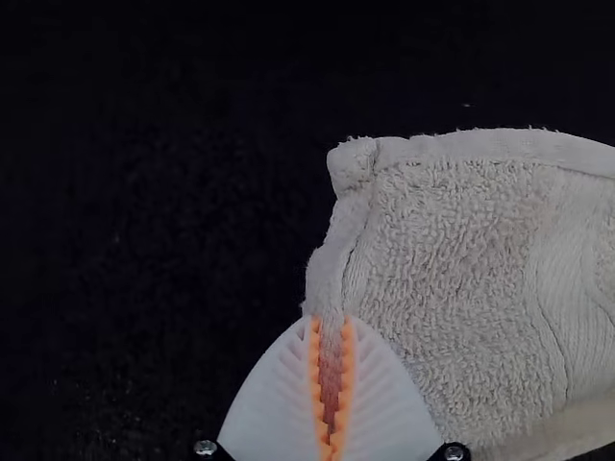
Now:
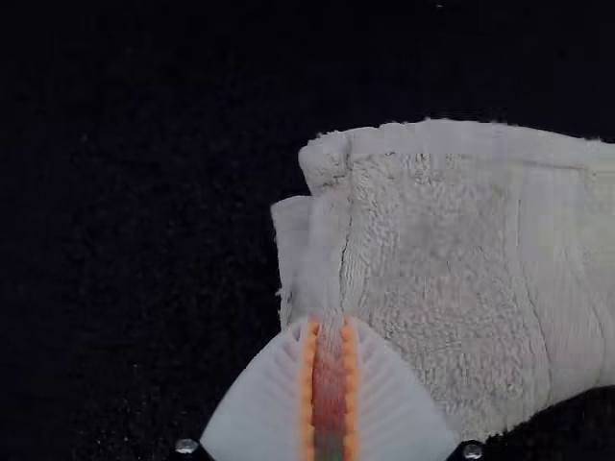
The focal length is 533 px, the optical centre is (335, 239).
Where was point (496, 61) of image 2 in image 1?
hidden
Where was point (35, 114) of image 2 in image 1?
[59, 204]
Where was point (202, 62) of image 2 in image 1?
[232, 165]
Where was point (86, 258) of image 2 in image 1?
[131, 366]
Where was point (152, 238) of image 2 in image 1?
[195, 352]
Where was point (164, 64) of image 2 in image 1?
[193, 164]
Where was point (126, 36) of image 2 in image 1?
[149, 123]
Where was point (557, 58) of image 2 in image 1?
hidden
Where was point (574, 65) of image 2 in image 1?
hidden
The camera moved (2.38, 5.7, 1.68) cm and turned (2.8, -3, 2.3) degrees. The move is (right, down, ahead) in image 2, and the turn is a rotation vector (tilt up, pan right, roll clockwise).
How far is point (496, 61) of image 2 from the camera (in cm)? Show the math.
In image 1: hidden, so can't triangulate
Depth: about 22.0 cm
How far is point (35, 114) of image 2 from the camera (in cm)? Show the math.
In image 1: (59, 204)
Lens distortion: too large to triangulate
Depth: about 20.1 cm
